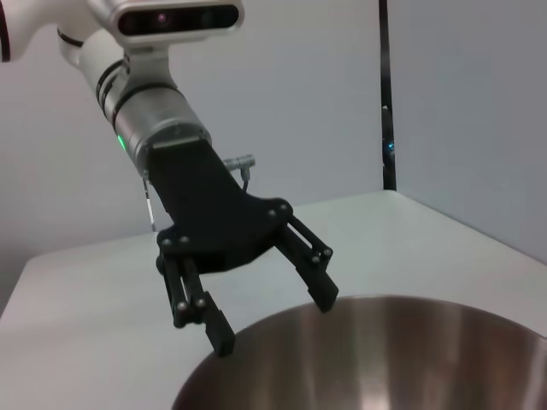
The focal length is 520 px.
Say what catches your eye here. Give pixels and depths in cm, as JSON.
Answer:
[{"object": "bowl", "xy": [410, 342], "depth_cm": 35.2}]

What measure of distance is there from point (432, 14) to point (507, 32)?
5.77 inches

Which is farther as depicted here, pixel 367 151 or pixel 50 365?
pixel 367 151

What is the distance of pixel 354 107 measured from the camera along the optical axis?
86.4 centimetres

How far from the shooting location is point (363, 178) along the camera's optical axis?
91.1cm

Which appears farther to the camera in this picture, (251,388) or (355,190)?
(355,190)

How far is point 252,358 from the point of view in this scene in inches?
13.37

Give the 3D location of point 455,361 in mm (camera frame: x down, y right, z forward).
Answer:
(101, 114, 338)

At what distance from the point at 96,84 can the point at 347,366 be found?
0.918ft

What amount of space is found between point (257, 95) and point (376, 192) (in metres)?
0.27

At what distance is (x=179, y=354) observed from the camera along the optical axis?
0.49 meters

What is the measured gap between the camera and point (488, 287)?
55.3 cm

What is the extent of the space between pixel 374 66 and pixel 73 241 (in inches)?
21.84

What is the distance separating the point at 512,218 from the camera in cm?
63.4

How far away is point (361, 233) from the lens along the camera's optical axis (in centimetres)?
73.2

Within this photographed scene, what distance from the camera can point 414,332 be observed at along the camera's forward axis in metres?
0.35

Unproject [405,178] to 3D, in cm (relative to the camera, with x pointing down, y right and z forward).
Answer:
(-4.6, 21.4, 87.8)
